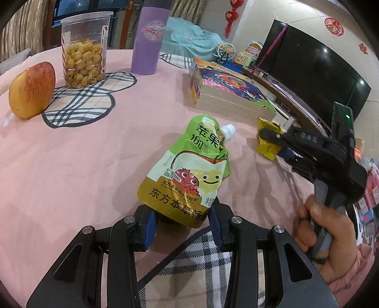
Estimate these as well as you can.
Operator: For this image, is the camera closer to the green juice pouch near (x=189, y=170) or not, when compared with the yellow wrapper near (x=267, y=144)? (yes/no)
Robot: yes
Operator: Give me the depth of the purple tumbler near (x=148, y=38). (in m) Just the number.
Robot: 0.218
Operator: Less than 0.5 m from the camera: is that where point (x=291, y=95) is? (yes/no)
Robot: no
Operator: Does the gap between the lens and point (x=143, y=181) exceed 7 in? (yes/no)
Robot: no
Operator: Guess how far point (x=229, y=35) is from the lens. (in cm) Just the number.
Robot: 139.7
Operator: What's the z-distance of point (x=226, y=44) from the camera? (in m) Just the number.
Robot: 1.354
